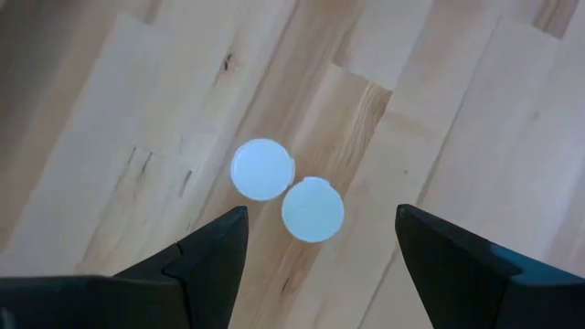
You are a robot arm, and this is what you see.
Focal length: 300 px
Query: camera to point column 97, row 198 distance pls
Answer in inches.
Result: 7.2
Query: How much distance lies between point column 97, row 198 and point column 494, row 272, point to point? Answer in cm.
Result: 20.4
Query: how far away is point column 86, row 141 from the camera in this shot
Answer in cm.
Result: 18.2
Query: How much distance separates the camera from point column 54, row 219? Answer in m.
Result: 0.181
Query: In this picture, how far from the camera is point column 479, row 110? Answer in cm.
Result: 19.1
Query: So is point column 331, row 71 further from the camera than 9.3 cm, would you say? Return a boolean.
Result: true
